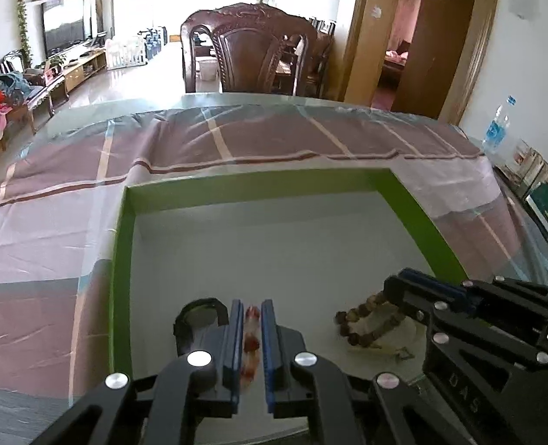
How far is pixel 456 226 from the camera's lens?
35.1 centimetres

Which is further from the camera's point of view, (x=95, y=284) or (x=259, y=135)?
(x=259, y=135)

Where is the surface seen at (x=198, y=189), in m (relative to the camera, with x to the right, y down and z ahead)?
(-0.065, -0.029, 0.228)

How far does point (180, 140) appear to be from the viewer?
0.393 meters

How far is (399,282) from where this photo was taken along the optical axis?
5.66 inches

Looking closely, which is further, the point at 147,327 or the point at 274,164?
the point at 274,164

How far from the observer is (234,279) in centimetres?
23.5

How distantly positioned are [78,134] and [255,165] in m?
0.353

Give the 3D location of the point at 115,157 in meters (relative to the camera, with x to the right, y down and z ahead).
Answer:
(-0.239, -0.104, 0.348)

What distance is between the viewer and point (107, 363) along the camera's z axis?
6.21 inches

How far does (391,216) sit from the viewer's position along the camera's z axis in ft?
0.935

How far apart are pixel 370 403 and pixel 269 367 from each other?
3.4 cm

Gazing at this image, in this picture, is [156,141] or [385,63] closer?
[156,141]

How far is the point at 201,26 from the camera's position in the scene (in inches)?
26.17

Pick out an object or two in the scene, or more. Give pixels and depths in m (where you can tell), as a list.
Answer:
- plaid cloth [46,242]: 0.227 m
- water bottle [498,122]
- green vine [22,11]
- glossy floor [146,77]: 2.936 m

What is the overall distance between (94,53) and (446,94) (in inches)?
193.01

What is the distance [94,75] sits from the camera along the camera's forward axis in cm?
312.2

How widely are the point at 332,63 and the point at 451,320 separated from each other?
2.478 m
